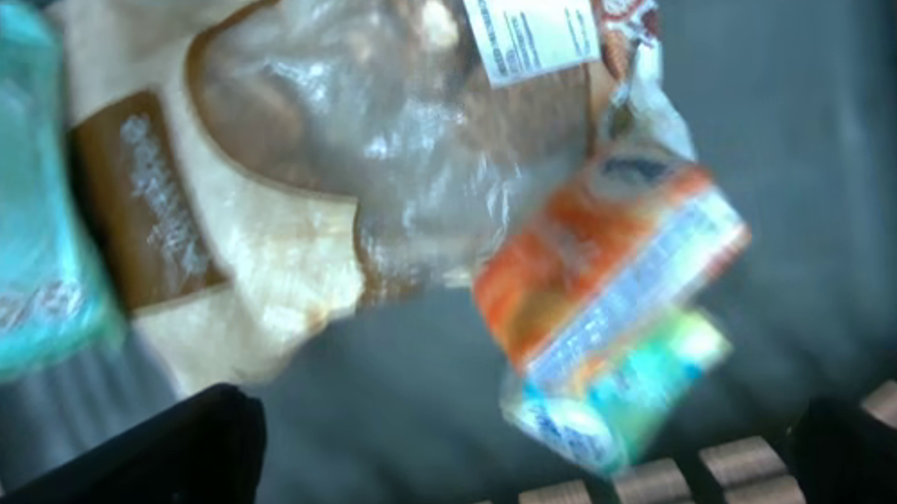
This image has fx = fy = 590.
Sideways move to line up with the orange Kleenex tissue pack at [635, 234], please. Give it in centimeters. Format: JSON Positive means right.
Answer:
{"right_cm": 2.9}
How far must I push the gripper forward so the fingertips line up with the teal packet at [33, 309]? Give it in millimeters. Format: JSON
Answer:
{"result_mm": 78}
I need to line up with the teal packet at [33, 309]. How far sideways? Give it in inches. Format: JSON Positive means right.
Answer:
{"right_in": -6.0}
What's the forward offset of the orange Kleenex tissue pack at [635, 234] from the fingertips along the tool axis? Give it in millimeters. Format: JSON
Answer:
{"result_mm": 61}
